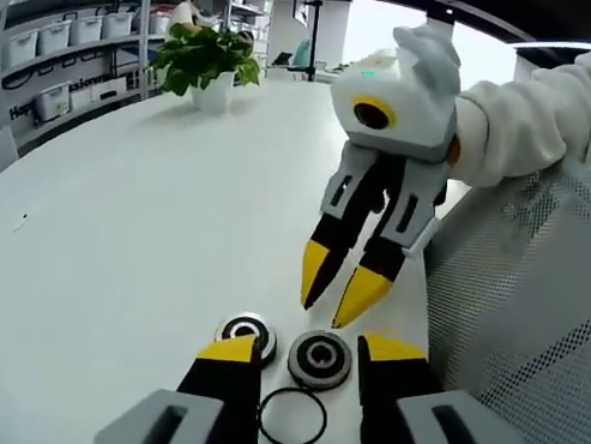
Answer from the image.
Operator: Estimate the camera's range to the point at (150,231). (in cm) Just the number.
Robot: 26.2
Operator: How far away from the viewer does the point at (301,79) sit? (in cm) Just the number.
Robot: 195.6
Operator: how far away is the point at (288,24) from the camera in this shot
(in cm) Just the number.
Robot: 405.7
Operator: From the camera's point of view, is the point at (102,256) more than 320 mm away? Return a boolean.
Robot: False
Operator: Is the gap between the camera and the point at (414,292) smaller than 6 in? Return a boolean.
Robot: False
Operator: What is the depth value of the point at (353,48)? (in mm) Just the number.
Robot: 4270
